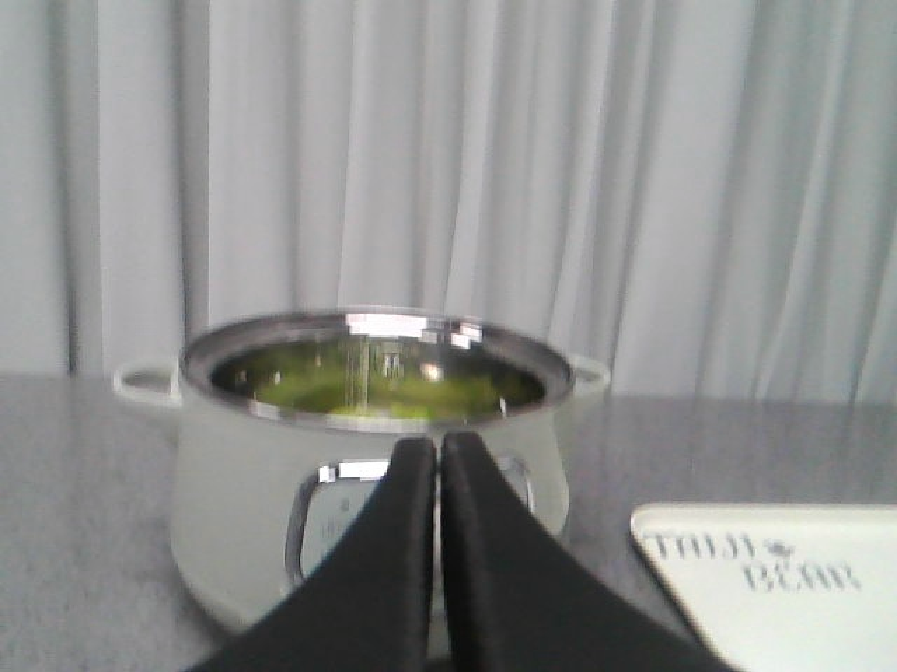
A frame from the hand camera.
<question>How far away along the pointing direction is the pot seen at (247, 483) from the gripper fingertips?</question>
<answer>17.4 centimeters</answer>
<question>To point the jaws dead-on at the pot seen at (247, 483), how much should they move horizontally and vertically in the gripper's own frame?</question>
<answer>8.4 centimeters to the left and 12.6 centimeters down</answer>
